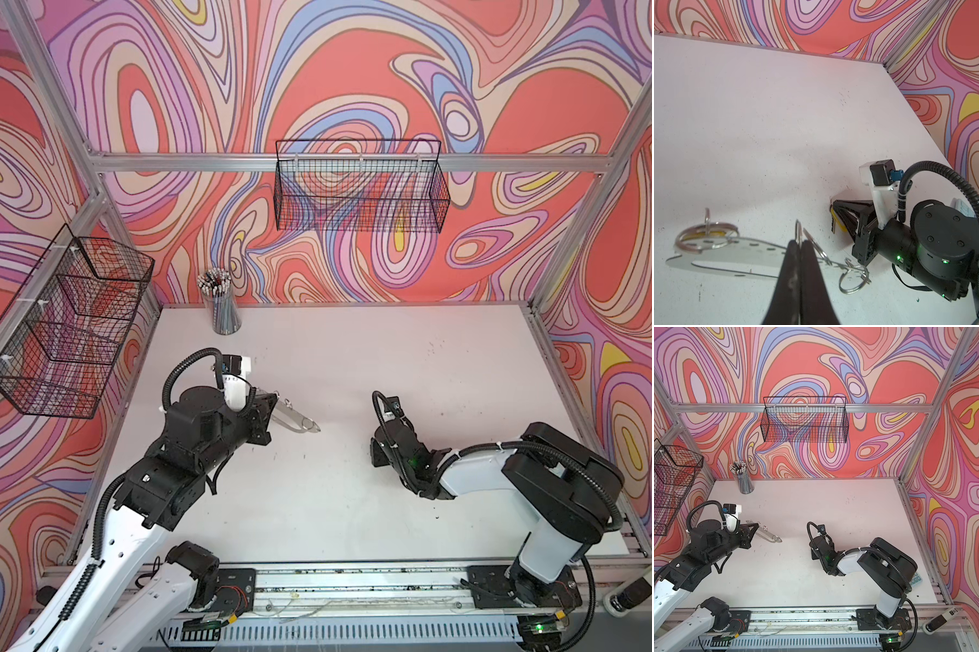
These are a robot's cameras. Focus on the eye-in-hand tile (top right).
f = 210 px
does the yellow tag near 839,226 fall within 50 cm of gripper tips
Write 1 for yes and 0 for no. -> 1
